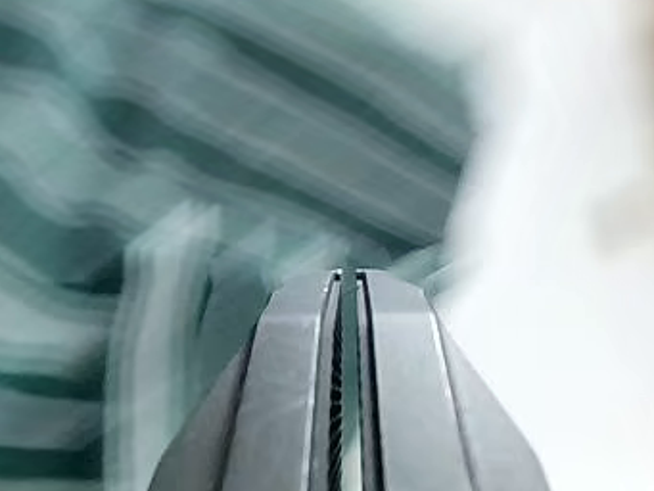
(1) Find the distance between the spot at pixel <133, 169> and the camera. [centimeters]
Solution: 16.8 centimeters
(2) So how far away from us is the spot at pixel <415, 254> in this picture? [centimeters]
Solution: 23.4 centimeters
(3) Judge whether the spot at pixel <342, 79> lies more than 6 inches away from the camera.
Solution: yes
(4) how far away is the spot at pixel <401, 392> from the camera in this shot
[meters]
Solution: 0.067 meters
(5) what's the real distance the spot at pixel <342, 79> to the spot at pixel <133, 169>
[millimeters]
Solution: 95 millimeters
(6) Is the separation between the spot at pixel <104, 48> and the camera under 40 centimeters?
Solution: yes
